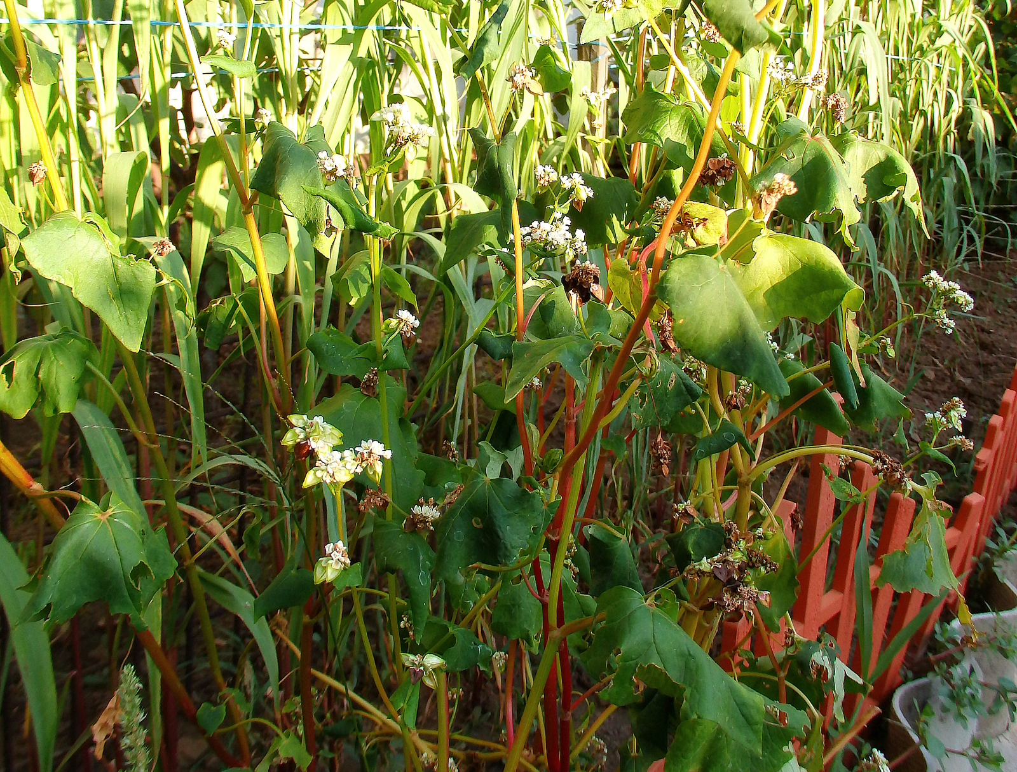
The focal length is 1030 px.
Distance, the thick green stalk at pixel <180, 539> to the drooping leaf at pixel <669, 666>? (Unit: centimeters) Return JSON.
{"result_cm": 32.3}
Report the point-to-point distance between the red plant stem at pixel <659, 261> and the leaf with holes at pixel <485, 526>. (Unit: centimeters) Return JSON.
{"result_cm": 16.8}
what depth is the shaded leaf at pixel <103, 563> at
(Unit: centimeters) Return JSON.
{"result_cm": 51.9}
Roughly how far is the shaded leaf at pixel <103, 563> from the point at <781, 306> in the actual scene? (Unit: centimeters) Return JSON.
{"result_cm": 36.6}
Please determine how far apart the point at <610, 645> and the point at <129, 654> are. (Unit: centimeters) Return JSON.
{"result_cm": 46.0}
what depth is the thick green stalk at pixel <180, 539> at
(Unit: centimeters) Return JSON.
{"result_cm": 65.4}
